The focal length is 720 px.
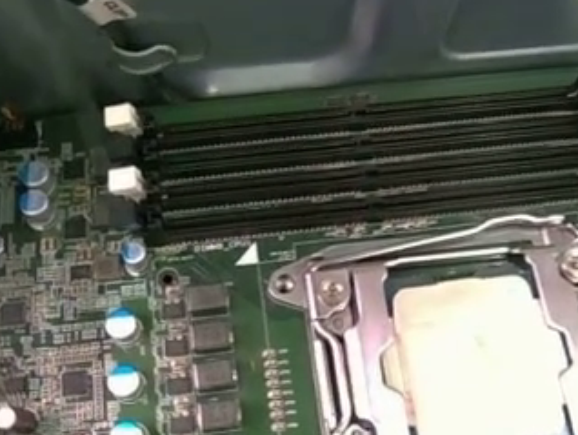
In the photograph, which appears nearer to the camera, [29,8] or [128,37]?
[29,8]

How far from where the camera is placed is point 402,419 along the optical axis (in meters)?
0.18

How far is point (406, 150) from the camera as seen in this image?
0.22 metres

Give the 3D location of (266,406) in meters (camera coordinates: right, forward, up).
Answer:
(-0.006, 0.190, -0.050)

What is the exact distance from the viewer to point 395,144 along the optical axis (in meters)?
0.22

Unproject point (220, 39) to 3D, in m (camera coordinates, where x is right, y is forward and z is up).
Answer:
(-0.020, 0.206, 0.051)

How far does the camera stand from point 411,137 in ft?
0.72

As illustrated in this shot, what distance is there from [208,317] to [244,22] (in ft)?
0.27

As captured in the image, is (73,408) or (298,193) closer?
(73,408)

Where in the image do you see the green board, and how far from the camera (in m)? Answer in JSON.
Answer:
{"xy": [29, 321], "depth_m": 0.196}

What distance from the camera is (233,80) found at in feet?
0.73

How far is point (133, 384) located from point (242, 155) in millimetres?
73

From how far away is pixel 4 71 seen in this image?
0.650ft

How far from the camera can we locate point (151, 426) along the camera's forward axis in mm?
186

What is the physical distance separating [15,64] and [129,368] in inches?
3.47

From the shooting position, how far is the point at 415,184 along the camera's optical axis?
0.705ft

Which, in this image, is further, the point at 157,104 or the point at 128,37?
the point at 157,104

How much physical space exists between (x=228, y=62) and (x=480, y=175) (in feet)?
0.27

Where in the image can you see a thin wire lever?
(428, 237)
